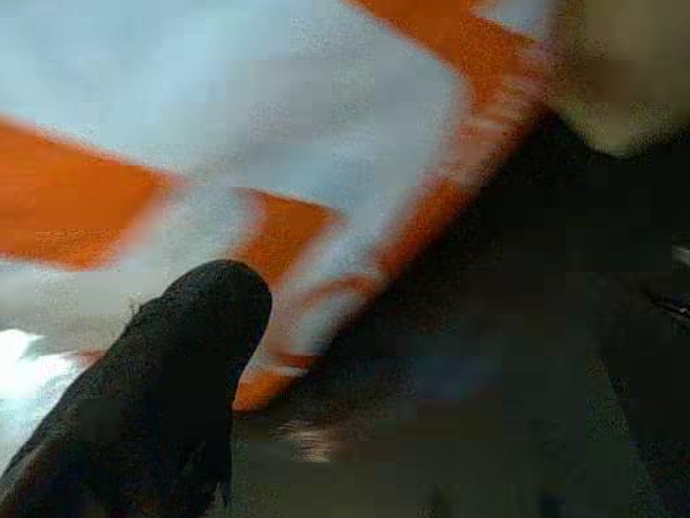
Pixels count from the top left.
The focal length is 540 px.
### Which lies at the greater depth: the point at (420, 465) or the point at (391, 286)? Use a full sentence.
Of the point at (420, 465) and the point at (391, 286), the one sitting further away is the point at (391, 286).

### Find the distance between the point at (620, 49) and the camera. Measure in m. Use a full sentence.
The point at (620, 49) has a depth from the camera of 0.242 m.

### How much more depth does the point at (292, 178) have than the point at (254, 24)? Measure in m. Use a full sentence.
The point at (292, 178) is more remote from the camera than the point at (254, 24) by 0.038 m.

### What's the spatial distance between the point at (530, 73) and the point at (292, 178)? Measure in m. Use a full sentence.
A straight line from the point at (530, 73) to the point at (292, 178) would be 0.135 m long.

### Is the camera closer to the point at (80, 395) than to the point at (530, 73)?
Yes

